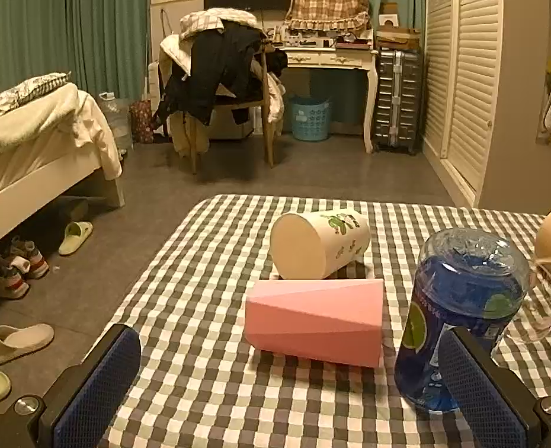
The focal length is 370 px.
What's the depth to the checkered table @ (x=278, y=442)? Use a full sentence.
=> The estimated depth of the checkered table @ (x=278, y=442) from the camera is 0.19 meters.
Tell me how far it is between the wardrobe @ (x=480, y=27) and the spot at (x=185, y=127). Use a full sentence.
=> Taking depth into account, the wardrobe @ (x=480, y=27) and the spot at (x=185, y=127) are 1.69 meters apart.
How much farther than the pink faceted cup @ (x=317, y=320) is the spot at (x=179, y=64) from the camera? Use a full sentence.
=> Taking the pink faceted cup @ (x=317, y=320) as the reference, the spot at (x=179, y=64) is farther away by 1.44 meters.
